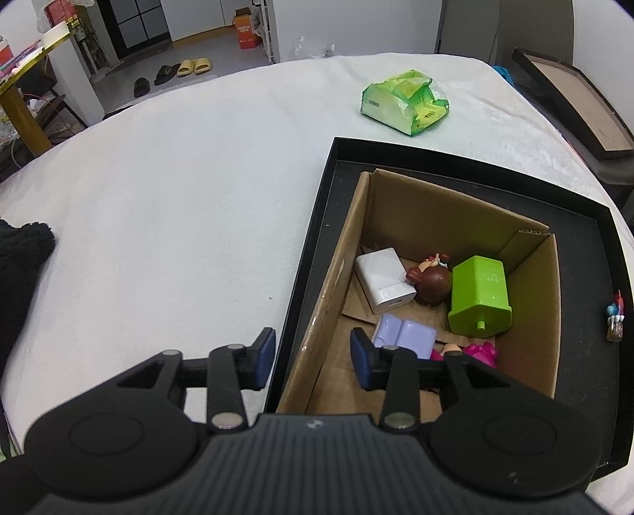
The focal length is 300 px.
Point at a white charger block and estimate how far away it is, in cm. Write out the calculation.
Position in the image: (382, 279)
Opposite edges: (372, 251), (396, 306)
Apparent span = sqrt((396 - 372)**2 + (306 - 251)**2) = 60 px
Real span ~ 5.0 cm
Distance from the camera = focal length * real span / apparent span = 300 * 5.0 / 60 = 25.0 cm
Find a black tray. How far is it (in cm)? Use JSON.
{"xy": [313, 246], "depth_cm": 27.6}
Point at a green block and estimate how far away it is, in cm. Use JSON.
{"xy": [480, 297], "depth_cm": 19.0}
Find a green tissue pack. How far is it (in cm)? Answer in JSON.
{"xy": [404, 101], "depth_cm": 34.9}
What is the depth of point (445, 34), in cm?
116.3
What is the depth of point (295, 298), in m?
0.239
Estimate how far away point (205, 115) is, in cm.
43.5
